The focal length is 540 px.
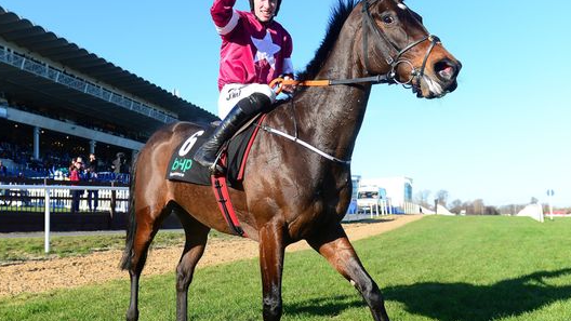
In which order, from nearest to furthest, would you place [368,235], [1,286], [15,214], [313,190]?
[313,190] → [1,286] → [15,214] → [368,235]

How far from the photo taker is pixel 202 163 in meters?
3.93

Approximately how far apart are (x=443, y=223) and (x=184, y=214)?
2420cm

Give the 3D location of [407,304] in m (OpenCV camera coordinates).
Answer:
(1.28, 1.51, 5.82)

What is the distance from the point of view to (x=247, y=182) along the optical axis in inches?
148

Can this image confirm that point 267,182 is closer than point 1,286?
Yes

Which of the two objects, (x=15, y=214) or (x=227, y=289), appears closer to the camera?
(x=227, y=289)

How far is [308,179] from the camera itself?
11.6 ft

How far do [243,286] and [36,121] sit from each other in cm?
4064

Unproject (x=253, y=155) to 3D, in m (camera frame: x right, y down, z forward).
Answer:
(-0.23, -0.04, 3.80)

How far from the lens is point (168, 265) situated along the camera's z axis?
9.38 metres

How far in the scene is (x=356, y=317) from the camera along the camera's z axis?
206 inches

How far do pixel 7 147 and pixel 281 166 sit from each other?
4369 cm

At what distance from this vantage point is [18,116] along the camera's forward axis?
131ft

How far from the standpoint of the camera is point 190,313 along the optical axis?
17.5 feet

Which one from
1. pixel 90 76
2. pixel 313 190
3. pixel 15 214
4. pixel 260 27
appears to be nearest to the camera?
pixel 313 190

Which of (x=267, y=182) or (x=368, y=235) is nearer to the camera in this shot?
(x=267, y=182)

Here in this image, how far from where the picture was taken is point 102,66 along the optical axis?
4654 centimetres

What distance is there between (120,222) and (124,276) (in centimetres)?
1069

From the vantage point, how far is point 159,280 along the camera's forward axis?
7517mm

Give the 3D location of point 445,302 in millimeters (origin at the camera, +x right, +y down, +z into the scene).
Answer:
(1691, 1505, 5907)

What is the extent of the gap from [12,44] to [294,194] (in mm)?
41994

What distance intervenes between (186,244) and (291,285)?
90.7 inches
